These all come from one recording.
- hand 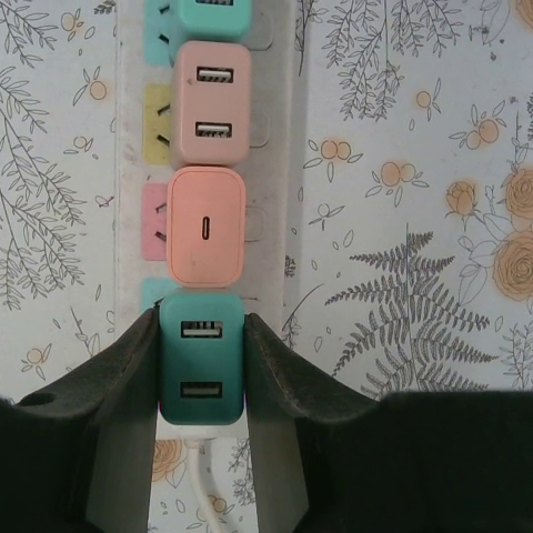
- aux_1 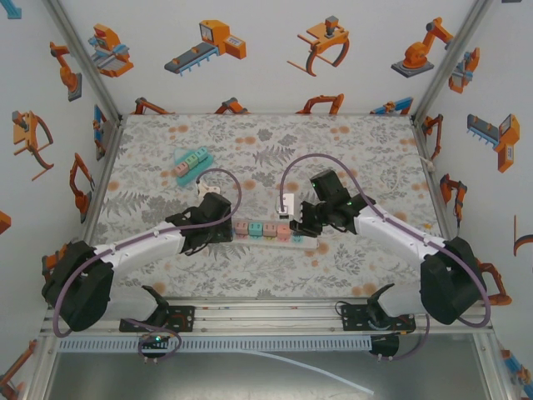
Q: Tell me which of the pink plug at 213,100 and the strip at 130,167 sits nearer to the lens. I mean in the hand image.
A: The pink plug.
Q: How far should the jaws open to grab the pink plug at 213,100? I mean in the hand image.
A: Approx. 2.7 centimetres.
